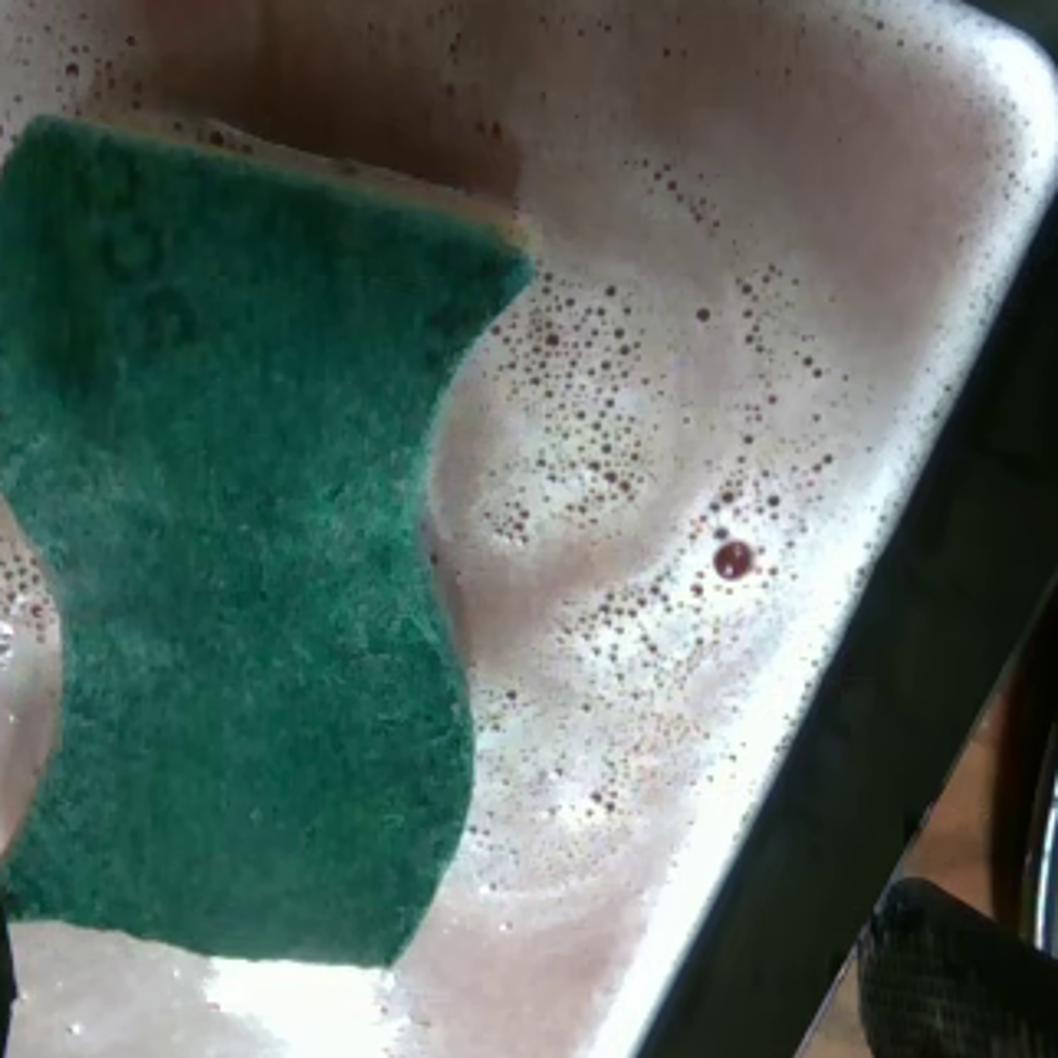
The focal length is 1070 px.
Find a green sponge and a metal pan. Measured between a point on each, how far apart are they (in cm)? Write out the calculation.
Green sponge: pixel (228, 307), depth: about 13.6 cm
Metal pan: pixel (865, 162), depth: about 17.2 cm
Offset in the image plane: about 10.1 cm
Depth offset = 17.2 - 13.6 = 3.6 cm
Straight-line distance = sqrt(offset in the image plane^2 + depth offset^2) = sqrt(10.1^2 + 3.6^2) = 10.7 cm
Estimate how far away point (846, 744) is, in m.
0.198
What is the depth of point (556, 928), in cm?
20.4
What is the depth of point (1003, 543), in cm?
18.6
